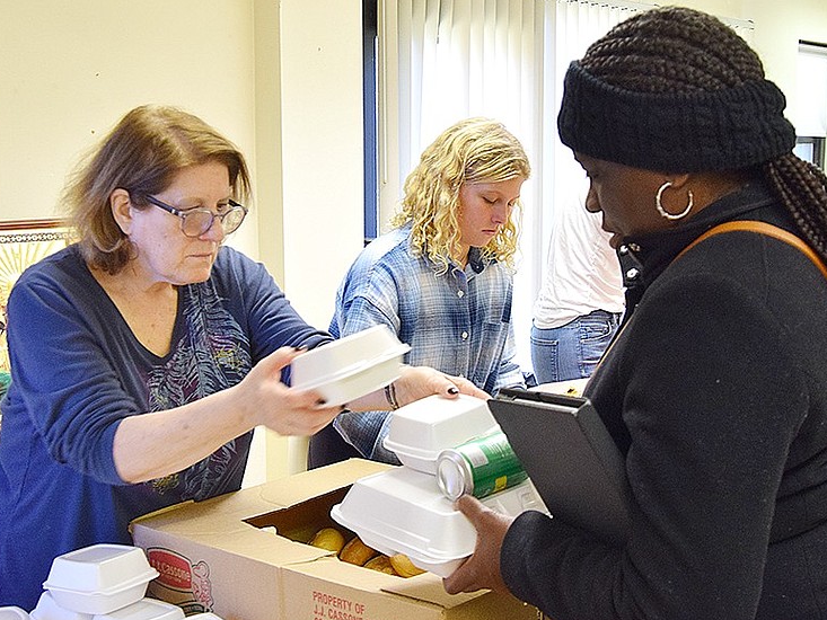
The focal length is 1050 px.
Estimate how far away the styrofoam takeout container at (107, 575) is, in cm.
145.3
